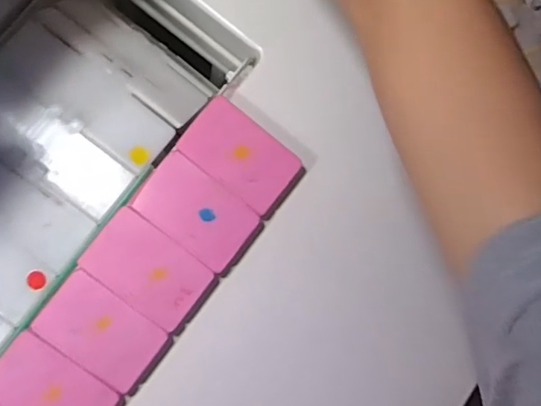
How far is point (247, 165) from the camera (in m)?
0.34
